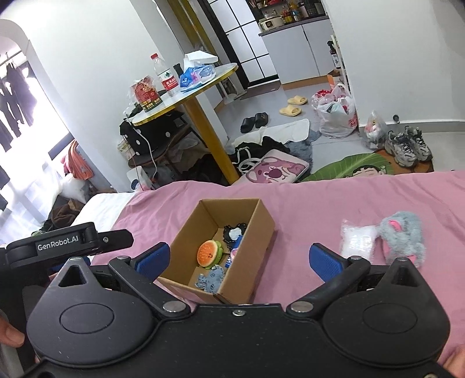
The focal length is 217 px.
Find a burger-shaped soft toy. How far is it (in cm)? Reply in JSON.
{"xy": [208, 253], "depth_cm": 42.6}
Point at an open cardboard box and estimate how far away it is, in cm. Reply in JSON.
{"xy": [256, 232], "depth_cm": 36.4}
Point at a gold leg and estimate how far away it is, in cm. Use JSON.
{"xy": [206, 132], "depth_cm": 105.8}
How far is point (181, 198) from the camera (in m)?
0.670
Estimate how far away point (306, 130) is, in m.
1.503
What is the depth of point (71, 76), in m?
1.023
